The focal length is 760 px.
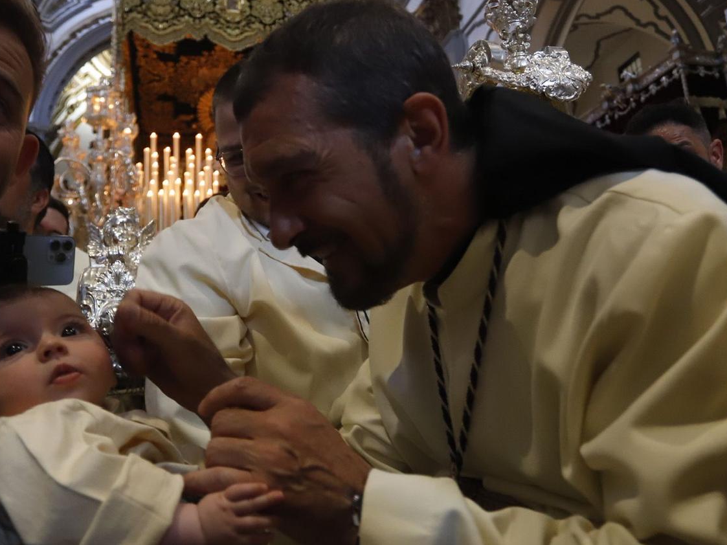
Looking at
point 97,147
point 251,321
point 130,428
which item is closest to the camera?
point 130,428

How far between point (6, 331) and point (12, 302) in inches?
2.2

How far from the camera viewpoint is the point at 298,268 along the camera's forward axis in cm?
216

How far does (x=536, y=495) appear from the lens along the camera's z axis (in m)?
1.23

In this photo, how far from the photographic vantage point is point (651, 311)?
103cm

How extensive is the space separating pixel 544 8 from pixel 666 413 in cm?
745

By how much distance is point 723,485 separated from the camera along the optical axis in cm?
92

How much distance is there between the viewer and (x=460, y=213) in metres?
1.38

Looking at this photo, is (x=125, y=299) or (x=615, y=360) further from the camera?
(x=125, y=299)

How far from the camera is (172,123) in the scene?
30.7 ft

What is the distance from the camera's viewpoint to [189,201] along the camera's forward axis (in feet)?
22.0

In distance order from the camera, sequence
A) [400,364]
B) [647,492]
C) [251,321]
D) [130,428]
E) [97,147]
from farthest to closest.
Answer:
[97,147], [251,321], [400,364], [130,428], [647,492]

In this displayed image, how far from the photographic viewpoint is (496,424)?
1.27 metres

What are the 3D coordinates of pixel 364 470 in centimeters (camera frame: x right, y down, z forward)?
(0, 30, 115)

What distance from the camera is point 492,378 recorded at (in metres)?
1.28

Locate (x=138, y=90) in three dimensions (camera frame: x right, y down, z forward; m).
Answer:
(-2.71, -2.18, 9.08)

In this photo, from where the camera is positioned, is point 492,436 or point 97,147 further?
point 97,147

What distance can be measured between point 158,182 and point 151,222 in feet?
10.7

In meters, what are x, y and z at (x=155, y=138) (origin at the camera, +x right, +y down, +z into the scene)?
(-1.83, -1.17, 6.61)

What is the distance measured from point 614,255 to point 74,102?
19.6 metres

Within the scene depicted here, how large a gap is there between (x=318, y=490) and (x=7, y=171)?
0.77m

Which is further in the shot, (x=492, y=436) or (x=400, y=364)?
(x=400, y=364)

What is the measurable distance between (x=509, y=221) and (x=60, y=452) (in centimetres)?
82
